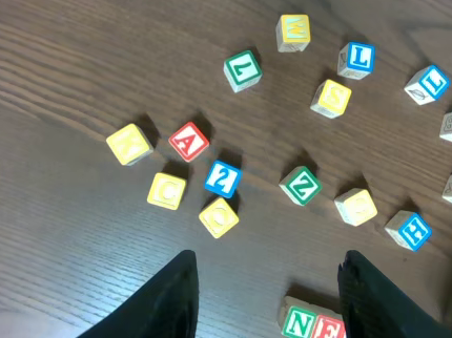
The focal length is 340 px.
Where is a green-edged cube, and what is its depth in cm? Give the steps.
Pixel: (241, 66)
Endpoints: (234, 55), (249, 85)
Apparent size = √((249 - 234)² + (85 - 55)²) = 34 px
Real size ≈ 3.4 cm
Depth = focal length × real size / apparent size = 340 × 3.4 / 34 = 34.0 cm
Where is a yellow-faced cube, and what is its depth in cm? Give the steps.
Pixel: (129, 144)
Endpoints: (114, 154), (143, 135)
Apparent size = √((143 - 114)² + (154 - 135)²) = 35 px
Real size ≈ 3.2 cm
Depth = focal length × real size / apparent size = 340 × 3.2 / 35 = 31.1 cm
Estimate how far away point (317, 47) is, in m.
0.397
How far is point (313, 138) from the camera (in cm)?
38.8
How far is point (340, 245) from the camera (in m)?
0.384
